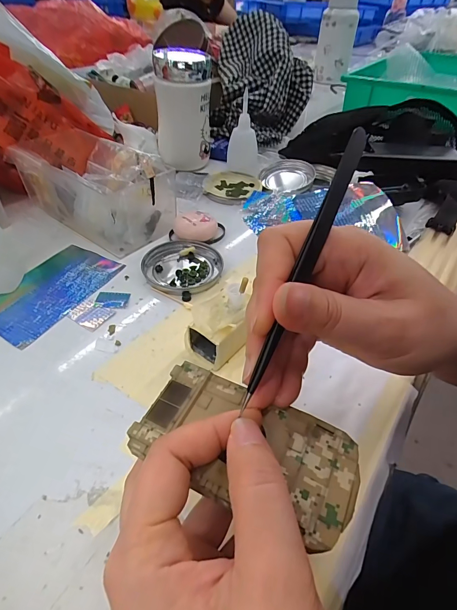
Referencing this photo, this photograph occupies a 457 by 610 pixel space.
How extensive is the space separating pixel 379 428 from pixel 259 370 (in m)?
0.13

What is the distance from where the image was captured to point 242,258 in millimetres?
382

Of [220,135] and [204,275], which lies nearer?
[204,275]

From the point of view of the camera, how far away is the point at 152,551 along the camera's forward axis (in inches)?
4.43

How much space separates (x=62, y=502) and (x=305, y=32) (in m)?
2.28

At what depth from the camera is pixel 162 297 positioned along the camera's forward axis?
1.052 feet

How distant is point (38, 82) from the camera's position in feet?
1.21

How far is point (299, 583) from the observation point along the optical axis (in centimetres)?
10.0

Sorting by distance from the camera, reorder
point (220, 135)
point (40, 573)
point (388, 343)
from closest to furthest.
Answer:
point (388, 343), point (40, 573), point (220, 135)

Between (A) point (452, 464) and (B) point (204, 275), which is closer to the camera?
(B) point (204, 275)

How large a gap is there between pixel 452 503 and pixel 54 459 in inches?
14.65

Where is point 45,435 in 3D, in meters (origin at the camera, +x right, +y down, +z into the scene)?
(-0.118, 0.084, 0.224)

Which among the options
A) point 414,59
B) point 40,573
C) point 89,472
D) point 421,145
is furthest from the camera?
point 414,59

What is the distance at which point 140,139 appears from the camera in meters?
0.46

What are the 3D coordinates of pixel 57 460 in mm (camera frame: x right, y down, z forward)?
(-105, 96, 214)

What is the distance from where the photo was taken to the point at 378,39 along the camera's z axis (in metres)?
1.69

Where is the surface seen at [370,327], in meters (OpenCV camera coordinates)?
(0.059, 0.009, 0.145)

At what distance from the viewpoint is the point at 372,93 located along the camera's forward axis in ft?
2.26

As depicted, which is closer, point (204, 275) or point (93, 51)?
point (204, 275)

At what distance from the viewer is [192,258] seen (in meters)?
0.36

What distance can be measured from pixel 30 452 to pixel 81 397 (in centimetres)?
4.4

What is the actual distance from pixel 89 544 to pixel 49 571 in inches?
0.80

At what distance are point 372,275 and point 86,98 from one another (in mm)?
459
